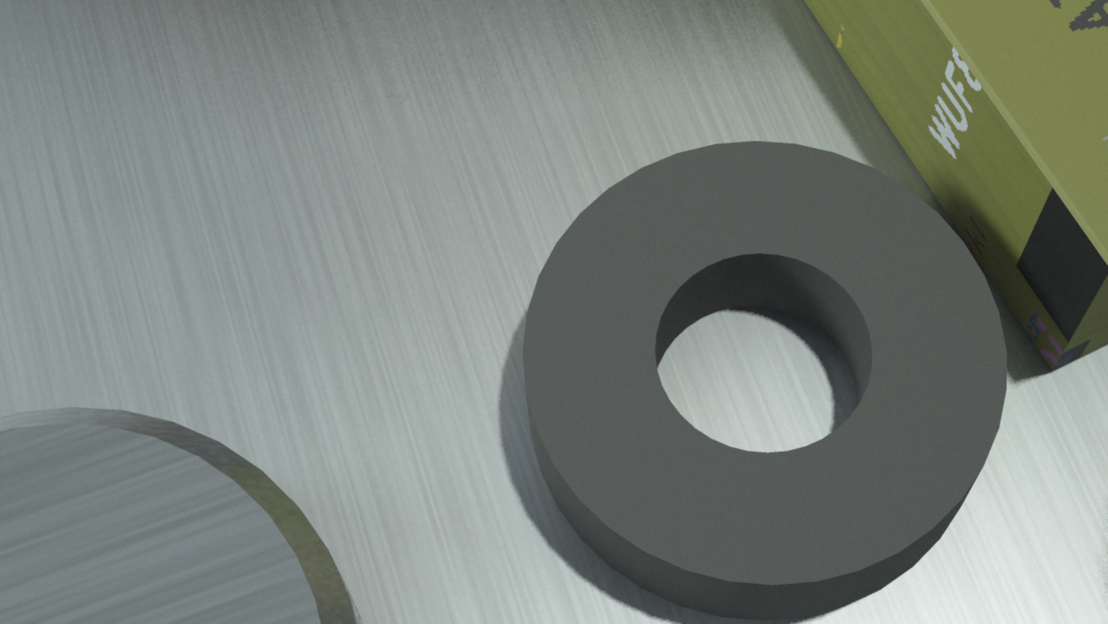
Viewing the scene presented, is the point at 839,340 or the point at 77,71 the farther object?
the point at 77,71

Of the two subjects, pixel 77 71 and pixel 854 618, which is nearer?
pixel 854 618

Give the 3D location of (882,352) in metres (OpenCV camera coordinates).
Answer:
(0.048, 0.006, 0.264)

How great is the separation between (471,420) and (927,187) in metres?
0.085

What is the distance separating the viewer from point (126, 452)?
0.799 ft

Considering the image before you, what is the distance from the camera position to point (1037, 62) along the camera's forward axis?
262mm

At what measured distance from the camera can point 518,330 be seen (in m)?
0.288

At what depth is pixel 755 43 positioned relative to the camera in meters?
0.309

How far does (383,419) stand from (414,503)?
0.049 ft

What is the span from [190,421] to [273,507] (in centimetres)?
4.7

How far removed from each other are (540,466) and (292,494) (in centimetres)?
3.9

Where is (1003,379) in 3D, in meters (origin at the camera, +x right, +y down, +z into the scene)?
(0.066, 0.010, 0.261)

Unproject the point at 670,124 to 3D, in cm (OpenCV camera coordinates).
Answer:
(2.0, -3.2, 30.3)

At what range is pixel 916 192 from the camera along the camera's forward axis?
0.972 feet

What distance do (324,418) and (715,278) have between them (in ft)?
0.214

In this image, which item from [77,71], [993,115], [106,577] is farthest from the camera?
[77,71]

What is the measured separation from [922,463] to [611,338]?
0.159 feet

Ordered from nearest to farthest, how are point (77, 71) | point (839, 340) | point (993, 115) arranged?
point (993, 115), point (839, 340), point (77, 71)

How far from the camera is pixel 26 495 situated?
0.241 meters

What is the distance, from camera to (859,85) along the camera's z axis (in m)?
0.305

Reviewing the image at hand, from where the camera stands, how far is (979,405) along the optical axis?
0.260 m

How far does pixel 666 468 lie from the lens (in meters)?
0.257
